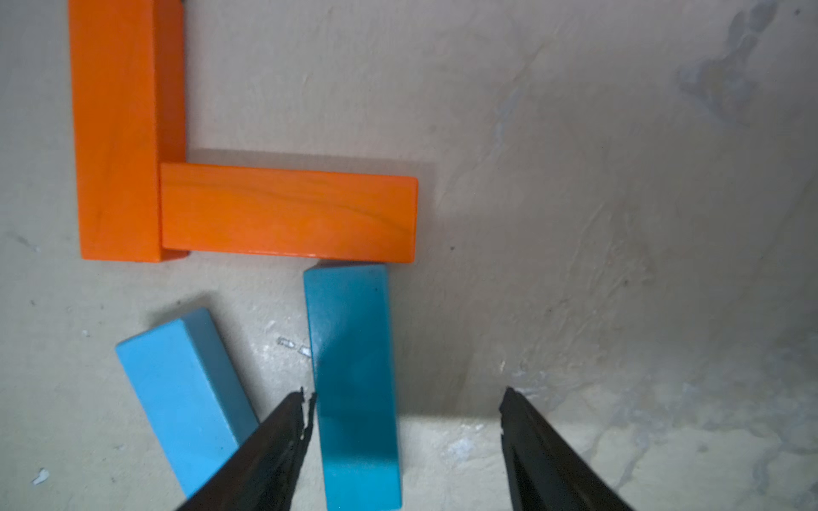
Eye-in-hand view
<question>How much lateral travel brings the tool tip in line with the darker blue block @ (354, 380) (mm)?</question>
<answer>That's 19 millimeters left.</answer>
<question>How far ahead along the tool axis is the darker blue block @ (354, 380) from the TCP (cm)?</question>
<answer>1.2 centimeters forward.</answer>
